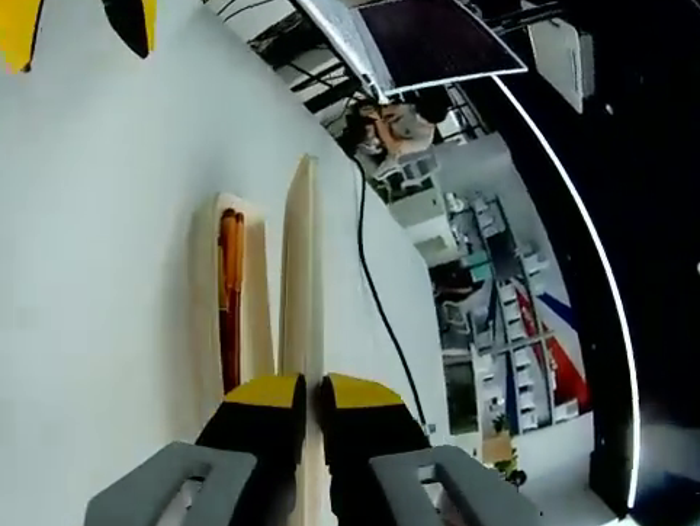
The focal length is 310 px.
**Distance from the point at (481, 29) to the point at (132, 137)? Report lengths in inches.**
22.5

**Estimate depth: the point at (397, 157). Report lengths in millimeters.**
2260

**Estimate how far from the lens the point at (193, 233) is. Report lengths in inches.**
7.5

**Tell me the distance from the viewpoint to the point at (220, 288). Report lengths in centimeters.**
18.7

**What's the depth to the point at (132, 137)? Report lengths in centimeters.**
15.2

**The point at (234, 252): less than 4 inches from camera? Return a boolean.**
False

